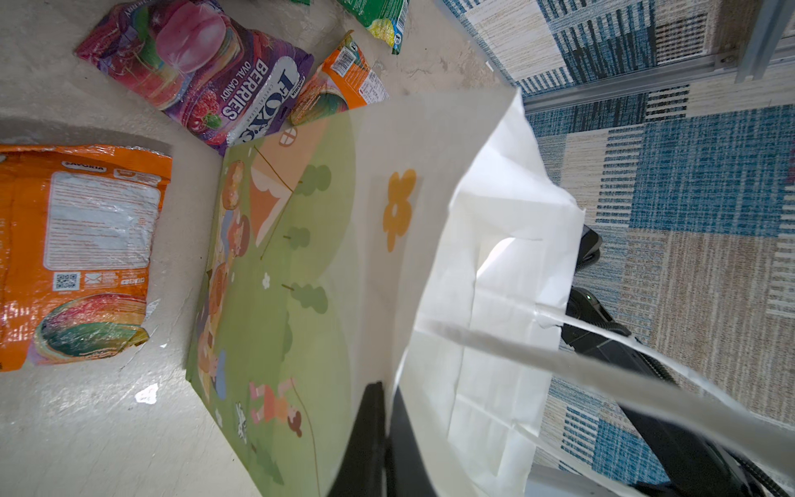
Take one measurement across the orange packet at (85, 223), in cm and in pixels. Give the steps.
Physical size ≈ 14.4 cm
Edge pixels: (85, 146), (85, 359)
Apparent size = 359 − 146 = 213 px
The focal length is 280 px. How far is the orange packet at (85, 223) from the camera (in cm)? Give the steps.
Depth = focal length × physical size ÷ apparent size = 280 × 14.4 ÷ 213 = 18.9 cm
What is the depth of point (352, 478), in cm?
5.8
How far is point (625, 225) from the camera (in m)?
0.612
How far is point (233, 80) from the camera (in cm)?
22.6
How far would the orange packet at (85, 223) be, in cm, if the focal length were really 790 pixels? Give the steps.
Depth = focal length × physical size ÷ apparent size = 790 × 14.4 ÷ 213 = 53.4 cm
